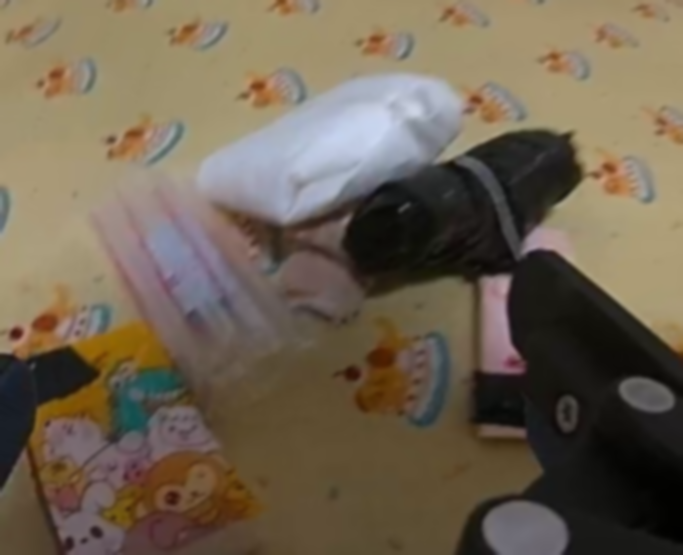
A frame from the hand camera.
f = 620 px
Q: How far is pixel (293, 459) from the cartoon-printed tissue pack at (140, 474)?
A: 1.9 inches
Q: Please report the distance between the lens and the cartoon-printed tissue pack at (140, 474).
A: 5.7 inches
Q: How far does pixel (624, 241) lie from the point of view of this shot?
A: 9.9 inches
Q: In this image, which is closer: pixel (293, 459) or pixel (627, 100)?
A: pixel (293, 459)
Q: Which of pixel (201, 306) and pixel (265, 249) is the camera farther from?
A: pixel (265, 249)
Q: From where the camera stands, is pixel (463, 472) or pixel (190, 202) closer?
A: pixel (463, 472)
